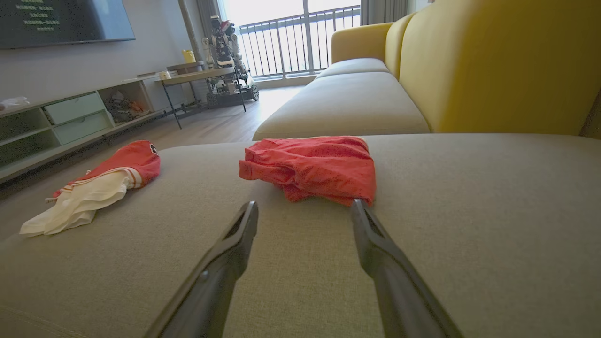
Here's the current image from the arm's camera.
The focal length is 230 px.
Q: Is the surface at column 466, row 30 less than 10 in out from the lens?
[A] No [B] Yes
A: A
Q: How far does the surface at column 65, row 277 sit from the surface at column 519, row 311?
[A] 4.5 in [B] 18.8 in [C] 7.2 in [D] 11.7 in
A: B
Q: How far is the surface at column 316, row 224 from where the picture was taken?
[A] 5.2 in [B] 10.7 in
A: B
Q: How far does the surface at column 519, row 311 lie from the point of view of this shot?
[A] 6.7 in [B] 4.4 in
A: A
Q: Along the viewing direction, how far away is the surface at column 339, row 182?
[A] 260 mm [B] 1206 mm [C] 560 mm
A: A
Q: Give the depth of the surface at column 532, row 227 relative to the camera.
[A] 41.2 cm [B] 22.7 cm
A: B
